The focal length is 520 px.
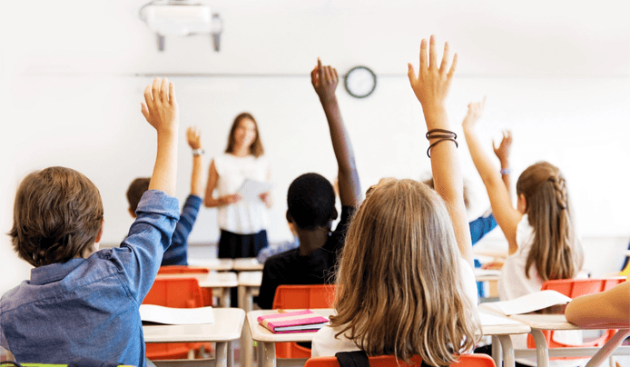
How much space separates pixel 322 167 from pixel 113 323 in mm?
3895

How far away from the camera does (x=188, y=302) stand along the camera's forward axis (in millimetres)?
2129

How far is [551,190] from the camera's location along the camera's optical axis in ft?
6.85

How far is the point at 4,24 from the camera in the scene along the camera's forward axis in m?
4.97

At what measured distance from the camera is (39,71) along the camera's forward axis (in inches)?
193

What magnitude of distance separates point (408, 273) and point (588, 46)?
17.1 ft

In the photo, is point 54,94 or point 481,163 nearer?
point 481,163

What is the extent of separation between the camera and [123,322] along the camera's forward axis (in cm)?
121

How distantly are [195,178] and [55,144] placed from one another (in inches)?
114

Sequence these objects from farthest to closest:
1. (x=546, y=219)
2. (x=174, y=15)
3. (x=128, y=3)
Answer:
(x=128, y=3), (x=174, y=15), (x=546, y=219)

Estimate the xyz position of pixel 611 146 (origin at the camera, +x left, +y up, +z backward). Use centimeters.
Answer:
(-299, 37, -520)

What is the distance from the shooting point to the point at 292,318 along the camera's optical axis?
1492mm

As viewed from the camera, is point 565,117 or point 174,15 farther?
point 565,117

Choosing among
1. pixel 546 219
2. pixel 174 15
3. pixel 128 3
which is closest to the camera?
pixel 546 219

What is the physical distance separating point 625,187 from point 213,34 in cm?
436

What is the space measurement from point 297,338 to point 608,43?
5.25m

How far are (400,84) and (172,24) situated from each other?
7.62 feet

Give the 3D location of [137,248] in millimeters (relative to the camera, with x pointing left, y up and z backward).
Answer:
(410, -150, -1190)

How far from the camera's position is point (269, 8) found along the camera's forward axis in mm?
4945

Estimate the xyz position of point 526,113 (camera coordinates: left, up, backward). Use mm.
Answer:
(-2113, 704, -5164)

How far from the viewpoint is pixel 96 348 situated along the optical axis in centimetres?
118

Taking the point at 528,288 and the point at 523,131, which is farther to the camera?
the point at 523,131

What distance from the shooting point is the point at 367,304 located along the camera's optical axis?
1014 millimetres
